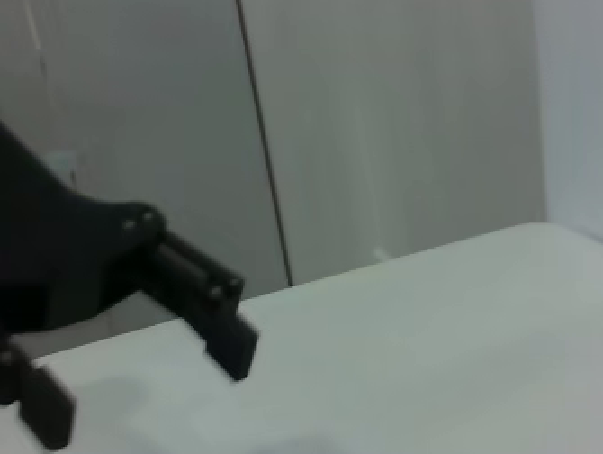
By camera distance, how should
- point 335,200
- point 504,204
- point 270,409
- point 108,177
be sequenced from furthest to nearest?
point 108,177
point 335,200
point 504,204
point 270,409

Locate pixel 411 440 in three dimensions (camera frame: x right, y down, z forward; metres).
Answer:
(0.059, 0.114, 0.576)

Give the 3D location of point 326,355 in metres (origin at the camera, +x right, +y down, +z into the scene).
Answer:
(0.016, 0.082, 0.690)

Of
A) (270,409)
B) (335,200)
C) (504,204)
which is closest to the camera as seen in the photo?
(270,409)

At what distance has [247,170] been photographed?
2228 mm

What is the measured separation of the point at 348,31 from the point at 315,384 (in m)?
1.137

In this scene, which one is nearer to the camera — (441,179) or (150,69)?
(441,179)

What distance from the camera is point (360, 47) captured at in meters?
1.692

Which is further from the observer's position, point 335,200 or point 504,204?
point 335,200

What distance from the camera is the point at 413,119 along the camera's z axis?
158.3cm

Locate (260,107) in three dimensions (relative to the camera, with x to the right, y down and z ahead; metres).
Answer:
(-0.082, -0.237, 2.192)

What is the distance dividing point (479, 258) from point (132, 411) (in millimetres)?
294

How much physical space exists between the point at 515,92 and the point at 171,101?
97.3 cm

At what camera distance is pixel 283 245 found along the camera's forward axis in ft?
7.508

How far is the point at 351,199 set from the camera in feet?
6.140

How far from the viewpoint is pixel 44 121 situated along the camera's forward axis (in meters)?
2.147

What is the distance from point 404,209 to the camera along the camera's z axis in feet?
5.551

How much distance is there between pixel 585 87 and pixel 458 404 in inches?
11.06

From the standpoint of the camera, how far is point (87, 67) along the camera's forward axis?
2124 mm

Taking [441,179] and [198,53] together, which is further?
[198,53]

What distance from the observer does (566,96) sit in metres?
0.796

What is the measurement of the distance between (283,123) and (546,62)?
4.271 feet

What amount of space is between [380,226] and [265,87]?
0.476 meters
